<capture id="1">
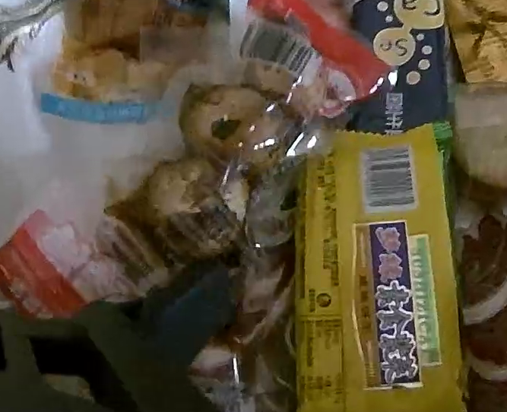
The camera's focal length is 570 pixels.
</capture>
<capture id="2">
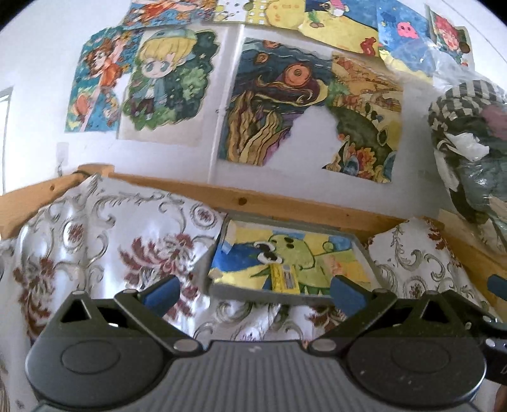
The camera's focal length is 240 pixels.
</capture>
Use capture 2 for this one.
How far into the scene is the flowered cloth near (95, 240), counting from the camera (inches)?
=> 12.2 inches
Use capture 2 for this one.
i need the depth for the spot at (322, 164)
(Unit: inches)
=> 24.8 inches
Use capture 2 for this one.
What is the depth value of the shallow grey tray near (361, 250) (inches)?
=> 22.0 inches
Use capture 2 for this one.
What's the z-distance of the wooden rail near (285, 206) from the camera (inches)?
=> 23.4 inches
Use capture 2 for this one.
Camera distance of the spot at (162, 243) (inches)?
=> 15.8 inches
